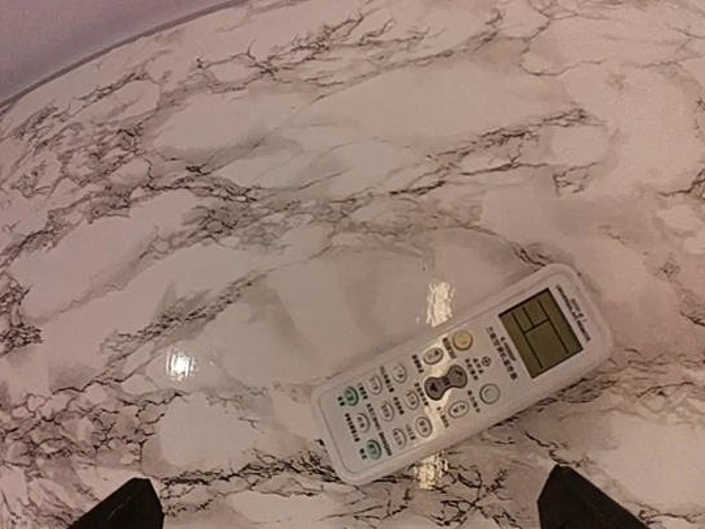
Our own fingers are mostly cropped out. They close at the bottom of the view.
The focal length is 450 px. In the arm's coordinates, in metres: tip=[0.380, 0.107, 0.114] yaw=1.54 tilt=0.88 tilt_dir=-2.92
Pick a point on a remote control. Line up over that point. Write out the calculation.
Remote control: at (464, 374)
Going straight down, the gripper lands at: (416, 475)
Gap right in the picture ~ 0.025 m
Gap up in the picture ~ 0.042 m
Picture right, in the arm's axes = (cos(yaw), sin(yaw)) = (cos(1.54), sin(1.54)) = (0.031, 1.000)
Picture up, in the arm's axes = (-sin(yaw), cos(yaw)) = (-1.000, 0.031)
Move = gap right * picture right + gap up * picture up = 0.025 * (0.031, 1.000) + 0.042 * (-1.000, 0.031) = (-0.041, 0.026) m
Target = tip + move = (0.380, 0.107) + (-0.041, 0.026) = (0.339, 0.133) m
Length of the move = sqrt((-0.041)**2 + 0.026**2) = 0.049 m
Lined up before moving (within 0.02 m)? 0.049 >= 0.02, so no
